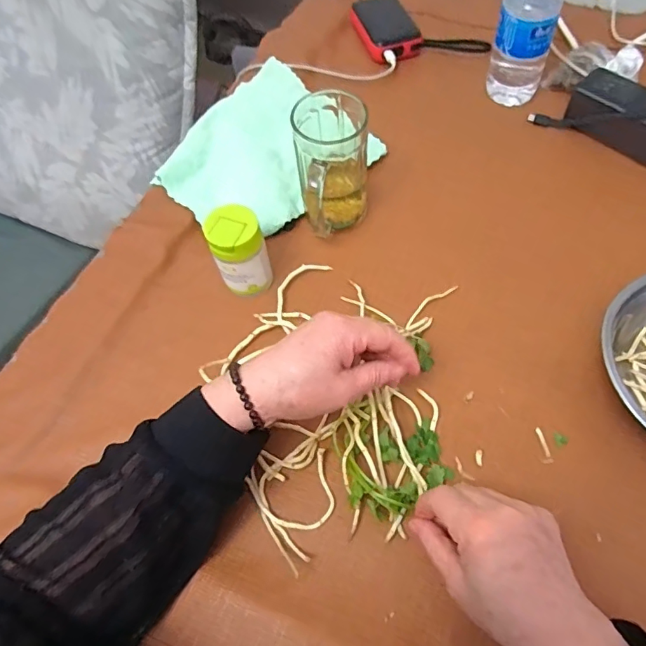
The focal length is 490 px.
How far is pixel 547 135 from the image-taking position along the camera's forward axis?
0.60 metres

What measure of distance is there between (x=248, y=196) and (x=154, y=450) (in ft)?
1.06

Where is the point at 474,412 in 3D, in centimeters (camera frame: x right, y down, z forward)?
(13.5, 8.0, 42.0)

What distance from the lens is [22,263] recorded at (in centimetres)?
110.2

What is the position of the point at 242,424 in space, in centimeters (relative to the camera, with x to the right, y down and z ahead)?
(-5.3, 6.8, 32.2)

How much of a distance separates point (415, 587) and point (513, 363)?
216mm

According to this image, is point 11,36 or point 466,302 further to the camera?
point 11,36

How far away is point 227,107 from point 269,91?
5.6cm

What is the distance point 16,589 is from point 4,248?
1.01m

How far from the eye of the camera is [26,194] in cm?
101.4

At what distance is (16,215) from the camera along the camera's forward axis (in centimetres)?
109.1

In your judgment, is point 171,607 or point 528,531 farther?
point 171,607

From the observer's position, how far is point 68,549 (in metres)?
0.30

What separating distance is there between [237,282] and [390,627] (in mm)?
323

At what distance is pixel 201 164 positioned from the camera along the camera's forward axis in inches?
23.24

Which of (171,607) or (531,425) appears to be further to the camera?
(531,425)

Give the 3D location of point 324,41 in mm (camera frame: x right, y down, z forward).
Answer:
(4, -385, 701)

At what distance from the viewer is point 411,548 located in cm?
36.2

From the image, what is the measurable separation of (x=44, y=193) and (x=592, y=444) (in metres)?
1.04

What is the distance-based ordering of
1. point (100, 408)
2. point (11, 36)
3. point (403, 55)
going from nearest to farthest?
point (100, 408) → point (403, 55) → point (11, 36)

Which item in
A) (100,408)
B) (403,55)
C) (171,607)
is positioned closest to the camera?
(171,607)

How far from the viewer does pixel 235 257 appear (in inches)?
17.74

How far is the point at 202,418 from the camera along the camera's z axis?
32.8cm
